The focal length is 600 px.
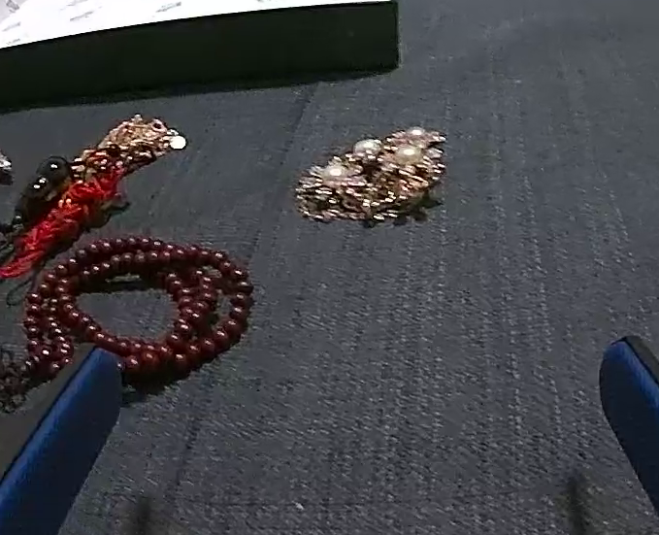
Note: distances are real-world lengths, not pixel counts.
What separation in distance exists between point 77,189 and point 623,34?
0.927ft

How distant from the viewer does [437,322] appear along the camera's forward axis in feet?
0.55

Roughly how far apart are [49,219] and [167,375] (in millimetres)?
86

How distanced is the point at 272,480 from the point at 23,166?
7.75 inches

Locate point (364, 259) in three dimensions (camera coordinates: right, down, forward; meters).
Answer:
(0.011, -0.002, 0.189)

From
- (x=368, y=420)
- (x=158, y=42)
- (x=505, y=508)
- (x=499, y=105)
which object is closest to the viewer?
(x=505, y=508)

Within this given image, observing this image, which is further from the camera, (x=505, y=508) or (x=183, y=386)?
(x=183, y=386)

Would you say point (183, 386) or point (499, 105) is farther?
point (499, 105)

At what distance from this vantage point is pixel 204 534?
13.2 centimetres

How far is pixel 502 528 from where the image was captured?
0.407ft

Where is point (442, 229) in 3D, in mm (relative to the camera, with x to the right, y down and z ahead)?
(37, -12, 194)

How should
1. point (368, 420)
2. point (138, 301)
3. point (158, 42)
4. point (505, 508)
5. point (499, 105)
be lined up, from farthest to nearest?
point (158, 42) → point (499, 105) → point (138, 301) → point (368, 420) → point (505, 508)

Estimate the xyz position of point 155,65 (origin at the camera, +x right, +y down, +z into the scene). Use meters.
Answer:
(-0.088, -0.098, 0.276)

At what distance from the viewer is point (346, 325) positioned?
172mm

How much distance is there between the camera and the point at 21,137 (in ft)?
0.89

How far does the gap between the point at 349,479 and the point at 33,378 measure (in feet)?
0.33

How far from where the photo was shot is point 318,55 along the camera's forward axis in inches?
10.58

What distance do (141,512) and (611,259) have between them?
155mm

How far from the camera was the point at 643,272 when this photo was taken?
0.554 ft

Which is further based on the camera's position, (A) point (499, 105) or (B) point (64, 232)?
(A) point (499, 105)

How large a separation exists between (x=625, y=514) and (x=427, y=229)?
0.11m

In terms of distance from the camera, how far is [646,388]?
0.298 feet

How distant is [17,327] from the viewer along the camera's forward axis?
18.3 cm
